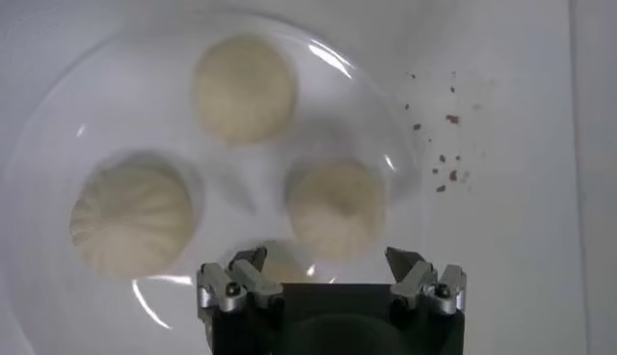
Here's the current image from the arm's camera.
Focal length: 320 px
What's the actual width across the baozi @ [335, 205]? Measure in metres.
Approx. 0.086m.
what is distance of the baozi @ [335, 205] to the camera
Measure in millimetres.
Approx. 280mm.
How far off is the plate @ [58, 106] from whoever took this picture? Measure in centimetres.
Approx. 22.3cm.
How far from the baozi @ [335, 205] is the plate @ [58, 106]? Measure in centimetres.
Approx. 22.0cm.
